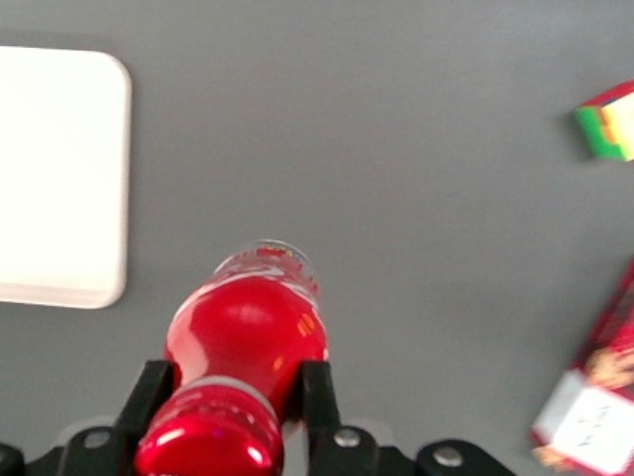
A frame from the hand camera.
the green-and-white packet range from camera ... Green-and-white packet not found.
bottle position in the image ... 245,345
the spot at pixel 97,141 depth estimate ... 0.567 metres.
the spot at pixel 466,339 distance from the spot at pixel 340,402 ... 0.151 metres.
